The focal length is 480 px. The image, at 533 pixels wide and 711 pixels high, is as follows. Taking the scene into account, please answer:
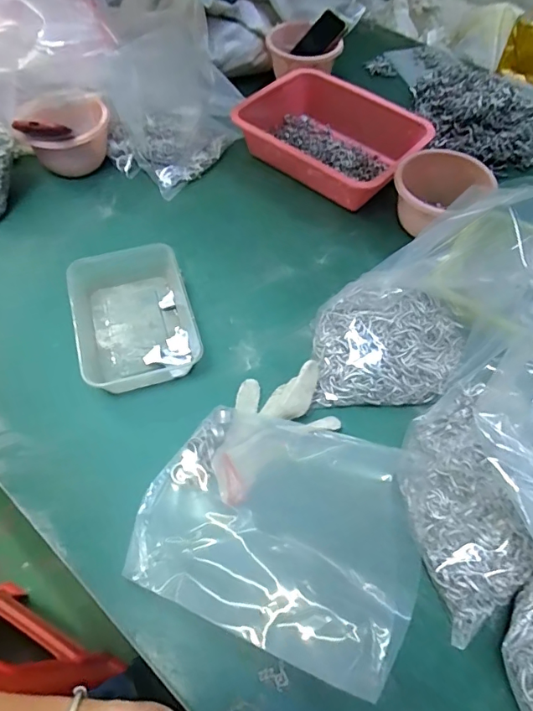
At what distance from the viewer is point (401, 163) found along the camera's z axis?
0.758m

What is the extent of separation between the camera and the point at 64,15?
2.686 ft

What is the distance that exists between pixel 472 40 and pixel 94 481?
1944 mm

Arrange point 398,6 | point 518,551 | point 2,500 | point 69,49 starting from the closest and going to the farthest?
point 518,551, point 69,49, point 2,500, point 398,6

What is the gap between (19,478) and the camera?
55.9 cm

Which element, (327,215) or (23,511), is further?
(327,215)

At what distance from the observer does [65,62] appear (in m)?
0.796

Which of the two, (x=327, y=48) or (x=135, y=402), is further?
(x=327, y=48)

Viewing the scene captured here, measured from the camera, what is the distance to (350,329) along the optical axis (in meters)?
0.618

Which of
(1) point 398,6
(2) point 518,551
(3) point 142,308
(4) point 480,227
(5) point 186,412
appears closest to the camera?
(2) point 518,551

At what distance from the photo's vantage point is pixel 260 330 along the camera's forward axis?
2.295 feet

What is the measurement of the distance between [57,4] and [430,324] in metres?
0.805

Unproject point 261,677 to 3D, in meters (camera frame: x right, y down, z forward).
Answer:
(-0.005, 0.301, 0.450)

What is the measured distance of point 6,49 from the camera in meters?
0.750

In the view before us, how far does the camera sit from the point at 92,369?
0.633 meters

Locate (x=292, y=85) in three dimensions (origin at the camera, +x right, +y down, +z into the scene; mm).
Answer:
(48, -493, 881)

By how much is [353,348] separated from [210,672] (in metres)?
0.380

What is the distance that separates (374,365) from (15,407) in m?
0.454

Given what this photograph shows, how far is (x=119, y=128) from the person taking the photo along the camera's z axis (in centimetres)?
85.6

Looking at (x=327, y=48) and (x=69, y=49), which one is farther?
(x=327, y=48)

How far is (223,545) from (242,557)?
25 mm

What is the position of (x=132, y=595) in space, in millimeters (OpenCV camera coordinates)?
(-135, 243, 486)

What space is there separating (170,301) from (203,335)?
0.236 feet
